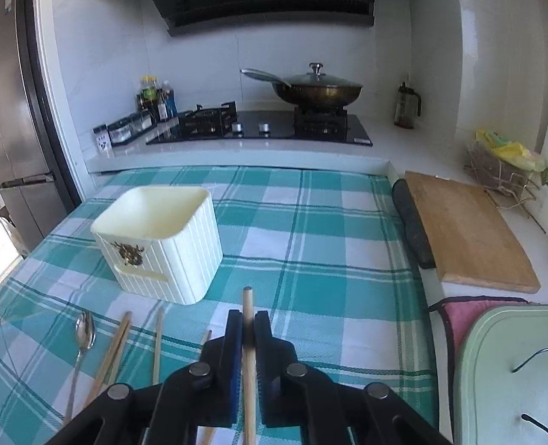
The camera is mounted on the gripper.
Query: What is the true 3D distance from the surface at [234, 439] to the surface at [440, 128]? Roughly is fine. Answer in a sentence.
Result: The distance separating the surface at [234, 439] and the surface at [440, 128] is roughly 965 mm.
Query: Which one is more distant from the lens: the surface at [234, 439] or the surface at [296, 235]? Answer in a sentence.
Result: Between the surface at [234, 439] and the surface at [296, 235], the one lying at greater depth is the surface at [296, 235].
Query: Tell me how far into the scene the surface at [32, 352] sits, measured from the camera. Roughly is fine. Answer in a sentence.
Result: The camera is separated from the surface at [32, 352] by 246 mm.
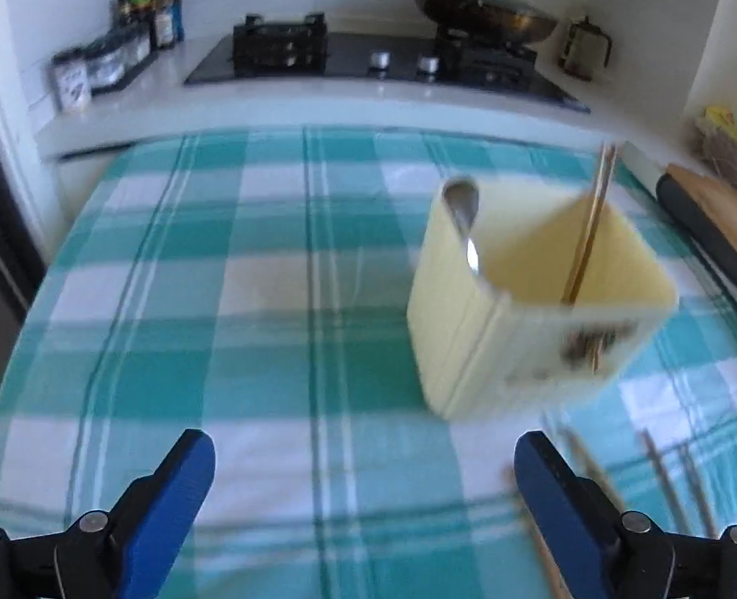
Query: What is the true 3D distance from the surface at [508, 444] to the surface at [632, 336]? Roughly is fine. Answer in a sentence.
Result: The distance separating the surface at [508, 444] and the surface at [632, 336] is roughly 119 mm.
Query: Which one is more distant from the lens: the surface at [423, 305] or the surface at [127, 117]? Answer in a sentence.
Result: Between the surface at [423, 305] and the surface at [127, 117], the one lying at greater depth is the surface at [127, 117].
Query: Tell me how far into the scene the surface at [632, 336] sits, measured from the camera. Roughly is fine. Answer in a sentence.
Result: The camera is separated from the surface at [632, 336] by 230 mm.
